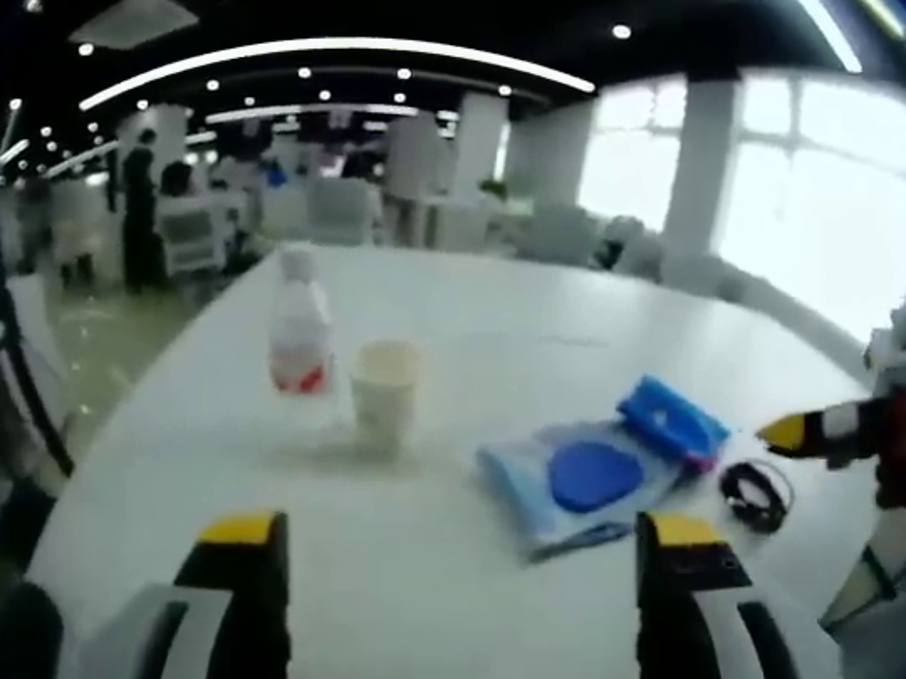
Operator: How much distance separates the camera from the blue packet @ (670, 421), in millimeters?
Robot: Approx. 345 mm
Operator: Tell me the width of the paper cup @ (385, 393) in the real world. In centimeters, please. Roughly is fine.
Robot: Approx. 5 cm
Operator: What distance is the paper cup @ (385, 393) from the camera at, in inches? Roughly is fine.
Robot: Approx. 11 in
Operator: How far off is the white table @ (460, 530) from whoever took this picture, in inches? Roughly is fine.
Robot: Approx. 10 in
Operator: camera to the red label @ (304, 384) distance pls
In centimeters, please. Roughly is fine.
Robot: Approx. 26 cm
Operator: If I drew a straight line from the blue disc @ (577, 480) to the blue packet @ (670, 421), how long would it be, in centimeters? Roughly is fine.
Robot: Approx. 15 cm
